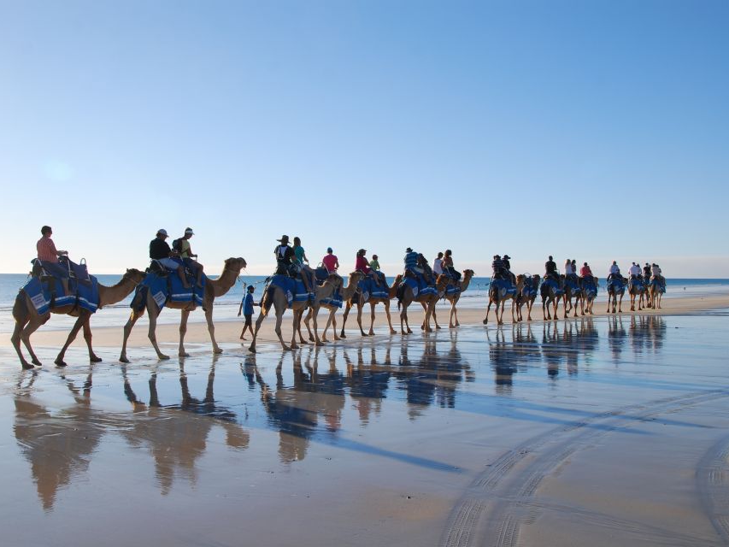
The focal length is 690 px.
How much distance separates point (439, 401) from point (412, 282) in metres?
13.2

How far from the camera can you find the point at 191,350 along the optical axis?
54.5 feet

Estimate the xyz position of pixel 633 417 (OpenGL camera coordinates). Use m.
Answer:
(3.24, -1.73, -8.34)

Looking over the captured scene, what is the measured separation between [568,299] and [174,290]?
2250cm

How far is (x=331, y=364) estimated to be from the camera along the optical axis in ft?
45.5

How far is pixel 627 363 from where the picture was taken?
1348 cm

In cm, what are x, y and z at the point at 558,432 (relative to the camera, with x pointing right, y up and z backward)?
(212, -174, -755)

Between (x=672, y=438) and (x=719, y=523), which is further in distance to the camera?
(x=672, y=438)

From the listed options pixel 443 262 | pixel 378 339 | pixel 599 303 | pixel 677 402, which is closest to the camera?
pixel 677 402

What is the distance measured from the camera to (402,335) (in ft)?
68.9

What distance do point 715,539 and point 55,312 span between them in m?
12.5

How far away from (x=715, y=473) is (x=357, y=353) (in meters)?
10.6

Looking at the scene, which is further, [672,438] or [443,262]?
[443,262]

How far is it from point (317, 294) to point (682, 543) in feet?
46.4

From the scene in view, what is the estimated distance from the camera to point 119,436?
24.2 feet

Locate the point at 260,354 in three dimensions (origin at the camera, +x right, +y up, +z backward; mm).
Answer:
(-2384, -1848, -15665)

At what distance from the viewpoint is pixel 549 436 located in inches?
291

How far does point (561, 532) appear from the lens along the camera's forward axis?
15.3ft

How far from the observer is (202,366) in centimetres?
1353

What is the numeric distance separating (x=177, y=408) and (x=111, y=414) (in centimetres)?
83

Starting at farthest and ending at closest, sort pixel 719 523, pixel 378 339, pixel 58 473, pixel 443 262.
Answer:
1. pixel 443 262
2. pixel 378 339
3. pixel 58 473
4. pixel 719 523

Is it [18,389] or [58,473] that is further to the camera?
[18,389]

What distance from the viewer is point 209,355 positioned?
51.2 ft
